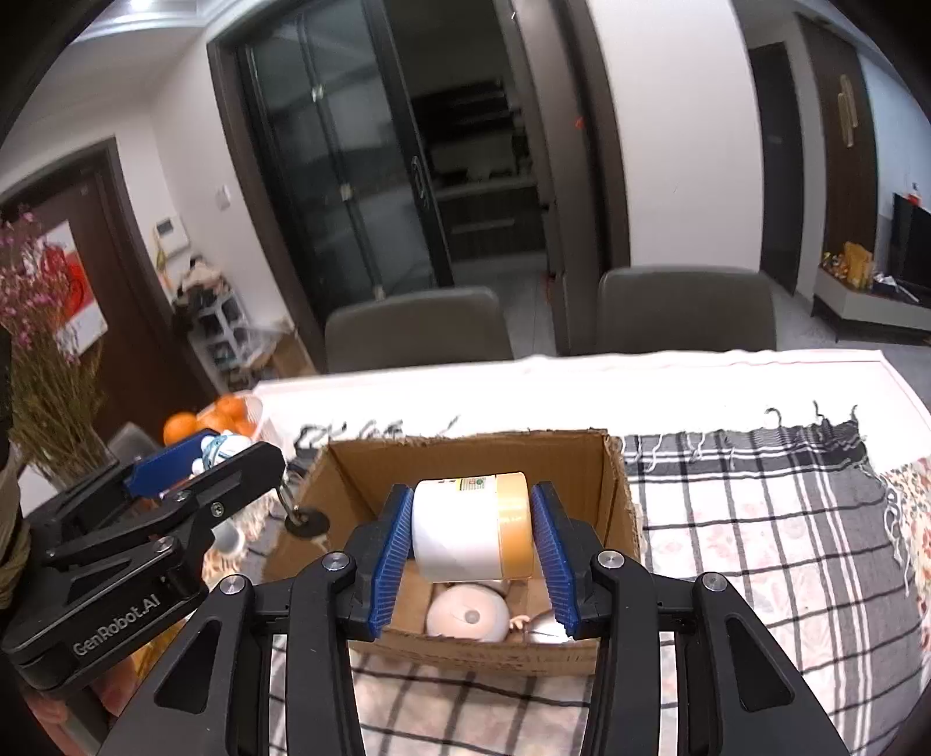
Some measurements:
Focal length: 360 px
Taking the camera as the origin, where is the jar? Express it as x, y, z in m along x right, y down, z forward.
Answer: (-0.003, 0.039, 0.102)
